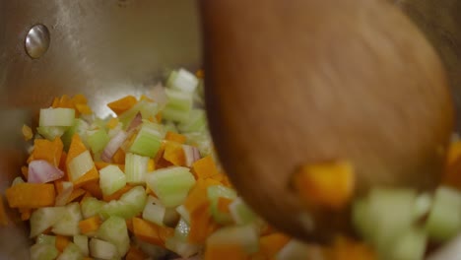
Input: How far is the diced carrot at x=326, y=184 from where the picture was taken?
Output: Estimated at 19.8 centimeters.
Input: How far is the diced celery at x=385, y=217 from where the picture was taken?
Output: Estimated at 20.4 centimeters.
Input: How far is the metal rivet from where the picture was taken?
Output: Estimated at 32.9 centimeters.
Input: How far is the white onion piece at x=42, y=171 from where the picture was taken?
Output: Estimated at 31.5 centimeters.
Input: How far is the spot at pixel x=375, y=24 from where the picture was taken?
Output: Estimated at 20.8 centimeters.
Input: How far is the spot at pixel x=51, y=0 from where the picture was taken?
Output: Estimated at 32.9 centimeters.
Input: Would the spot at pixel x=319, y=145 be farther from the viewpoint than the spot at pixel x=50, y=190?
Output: No.
